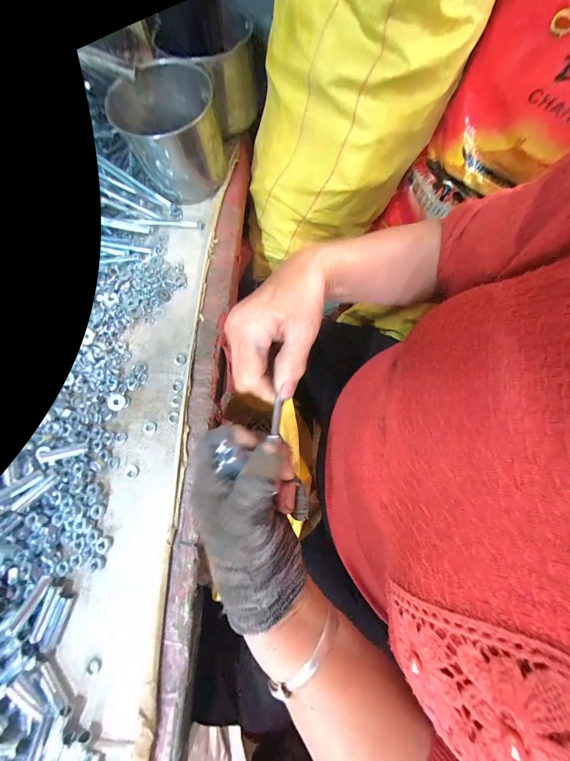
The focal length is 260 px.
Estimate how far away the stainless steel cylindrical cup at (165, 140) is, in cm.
36.1
